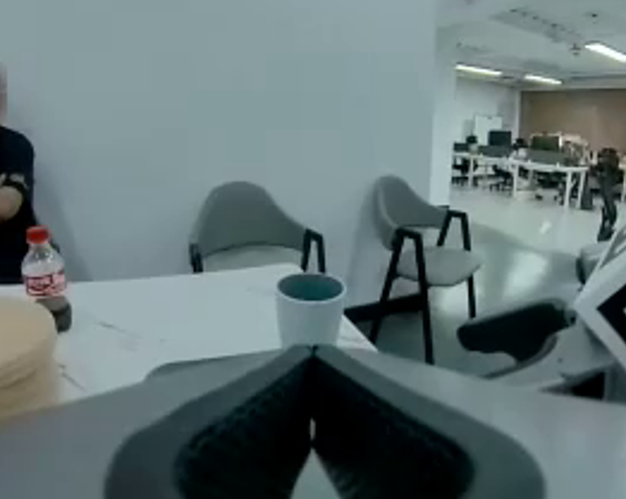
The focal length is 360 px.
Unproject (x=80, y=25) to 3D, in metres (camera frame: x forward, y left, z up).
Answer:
(1.037, 0.895, 0.810)

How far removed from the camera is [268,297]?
25.75 inches

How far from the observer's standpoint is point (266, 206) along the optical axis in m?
1.535

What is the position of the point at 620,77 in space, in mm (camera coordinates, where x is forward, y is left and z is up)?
(4678, -5408, 2684)

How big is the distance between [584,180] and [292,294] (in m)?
6.753

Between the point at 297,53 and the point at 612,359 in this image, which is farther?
the point at 297,53

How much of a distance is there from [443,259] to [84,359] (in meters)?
1.535

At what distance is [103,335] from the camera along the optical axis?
50.3 centimetres

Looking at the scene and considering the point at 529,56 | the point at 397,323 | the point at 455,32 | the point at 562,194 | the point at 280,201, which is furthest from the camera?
the point at 562,194

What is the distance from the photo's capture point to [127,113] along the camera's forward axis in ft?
4.040

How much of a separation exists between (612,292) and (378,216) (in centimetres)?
156.3

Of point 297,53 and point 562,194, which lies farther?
point 562,194

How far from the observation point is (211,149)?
4.622 feet

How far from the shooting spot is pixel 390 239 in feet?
5.219

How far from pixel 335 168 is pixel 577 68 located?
6.166 metres

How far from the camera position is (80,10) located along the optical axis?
101.6 cm

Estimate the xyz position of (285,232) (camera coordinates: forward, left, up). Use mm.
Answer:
(1549, 118, 70)

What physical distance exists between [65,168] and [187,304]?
3.362 ft

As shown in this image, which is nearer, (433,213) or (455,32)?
(433,213)

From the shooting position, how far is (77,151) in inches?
47.41

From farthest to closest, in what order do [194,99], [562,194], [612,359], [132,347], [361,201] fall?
1. [562,194]
2. [361,201]
3. [194,99]
4. [132,347]
5. [612,359]

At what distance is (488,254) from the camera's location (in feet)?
10.775

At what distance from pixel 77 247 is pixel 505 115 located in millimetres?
6705
